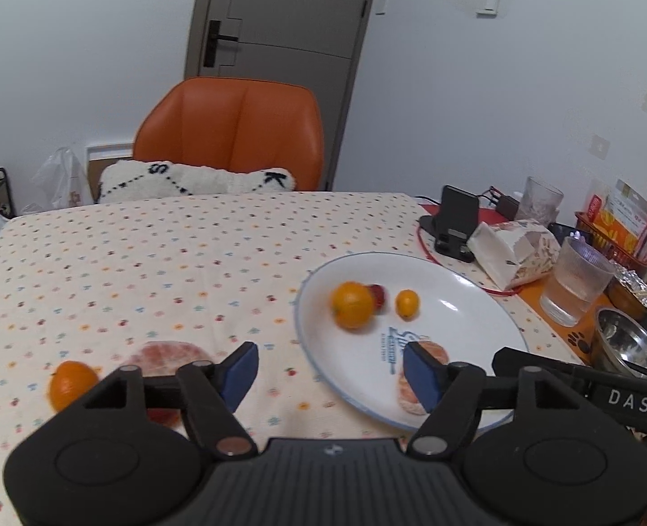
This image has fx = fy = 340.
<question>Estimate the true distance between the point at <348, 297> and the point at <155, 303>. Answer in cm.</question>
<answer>17.7 cm</answer>
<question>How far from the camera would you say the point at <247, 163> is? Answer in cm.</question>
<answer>78.1 cm</answer>
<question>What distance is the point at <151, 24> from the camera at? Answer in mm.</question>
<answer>1095 mm</answer>
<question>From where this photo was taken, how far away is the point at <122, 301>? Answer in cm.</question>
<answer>27.2 cm</answer>
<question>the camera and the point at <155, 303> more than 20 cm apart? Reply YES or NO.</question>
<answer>YES</answer>
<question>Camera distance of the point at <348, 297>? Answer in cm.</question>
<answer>27.6 cm</answer>
